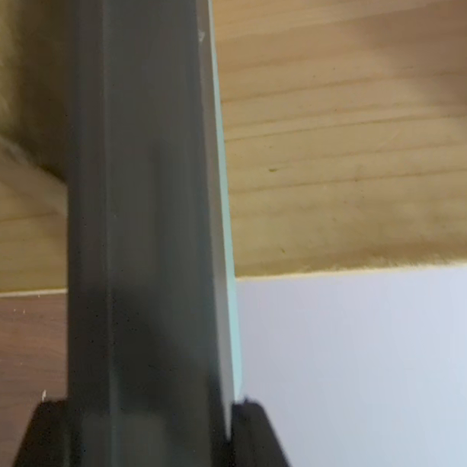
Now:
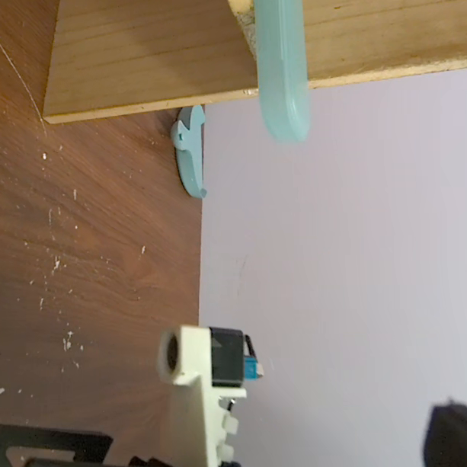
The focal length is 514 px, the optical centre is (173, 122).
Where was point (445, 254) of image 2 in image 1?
[389, 349]
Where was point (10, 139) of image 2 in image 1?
out of view
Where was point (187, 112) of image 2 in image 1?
hidden
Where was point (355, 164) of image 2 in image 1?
hidden
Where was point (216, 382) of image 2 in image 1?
out of view
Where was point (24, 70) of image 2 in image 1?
out of view
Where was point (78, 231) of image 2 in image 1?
out of view
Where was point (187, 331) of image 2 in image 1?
out of view
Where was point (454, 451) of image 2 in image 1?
on the gripper
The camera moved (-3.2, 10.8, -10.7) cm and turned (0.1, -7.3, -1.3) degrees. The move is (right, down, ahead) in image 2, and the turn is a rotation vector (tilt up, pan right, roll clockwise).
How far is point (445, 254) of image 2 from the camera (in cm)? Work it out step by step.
Same point in image 1: (389, 349)
Lens distortion: small, but non-square pixels can throw off triangulation
Estimated depth ≈ 73.8 cm
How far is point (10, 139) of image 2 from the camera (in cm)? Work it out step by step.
Same point in image 1: out of view, so can't triangulate
Estimated depth ≈ 41.9 cm
